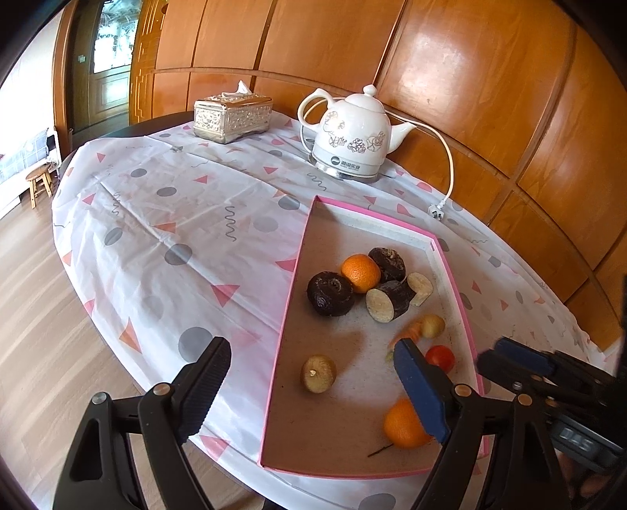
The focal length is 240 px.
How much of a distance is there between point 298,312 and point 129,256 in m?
0.186

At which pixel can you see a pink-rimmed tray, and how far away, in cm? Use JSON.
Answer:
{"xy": [337, 424], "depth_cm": 15.0}

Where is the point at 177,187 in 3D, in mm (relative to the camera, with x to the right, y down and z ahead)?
(-197, -126, 299)

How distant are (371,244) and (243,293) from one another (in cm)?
17.6

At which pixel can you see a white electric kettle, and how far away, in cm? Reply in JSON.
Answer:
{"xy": [353, 133], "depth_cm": 37.1}

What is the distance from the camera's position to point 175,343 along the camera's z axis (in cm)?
16.4

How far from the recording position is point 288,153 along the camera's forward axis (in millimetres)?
456

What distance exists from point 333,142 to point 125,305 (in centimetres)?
40.9

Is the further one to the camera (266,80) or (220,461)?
(266,80)

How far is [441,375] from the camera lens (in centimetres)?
8.0

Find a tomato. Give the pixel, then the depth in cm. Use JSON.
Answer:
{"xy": [441, 357], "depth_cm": 18.2}

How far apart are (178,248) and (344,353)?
0.632 ft

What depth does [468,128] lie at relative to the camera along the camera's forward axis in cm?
36.7

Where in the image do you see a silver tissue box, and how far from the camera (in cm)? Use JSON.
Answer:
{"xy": [233, 118], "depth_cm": 41.7}

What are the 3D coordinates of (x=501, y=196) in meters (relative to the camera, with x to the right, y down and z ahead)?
(0.439, -0.177, 0.404)

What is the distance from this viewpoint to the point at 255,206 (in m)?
0.305

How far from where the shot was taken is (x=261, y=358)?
0.572 ft

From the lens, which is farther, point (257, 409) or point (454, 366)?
point (454, 366)

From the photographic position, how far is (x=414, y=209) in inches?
14.82

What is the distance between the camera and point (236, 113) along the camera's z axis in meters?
0.413

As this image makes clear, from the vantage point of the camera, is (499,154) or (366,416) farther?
(499,154)
